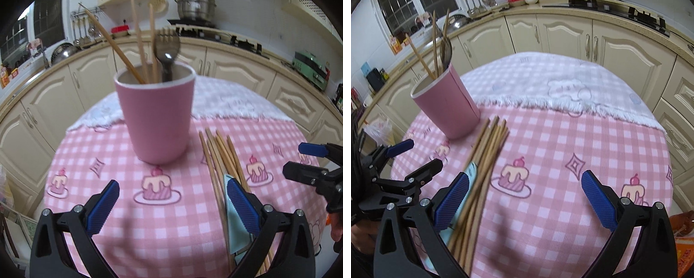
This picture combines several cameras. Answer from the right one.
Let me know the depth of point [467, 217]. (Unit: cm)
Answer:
That's 15.1 cm.
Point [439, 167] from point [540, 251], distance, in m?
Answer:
The distance is about 0.151 m.
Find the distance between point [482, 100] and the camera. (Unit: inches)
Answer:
I'd say 10.4 in.
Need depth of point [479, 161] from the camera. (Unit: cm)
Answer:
It's about 19.3 cm away.
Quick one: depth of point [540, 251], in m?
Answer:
Maybe 0.116 m.
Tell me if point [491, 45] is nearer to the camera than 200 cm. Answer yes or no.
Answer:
yes
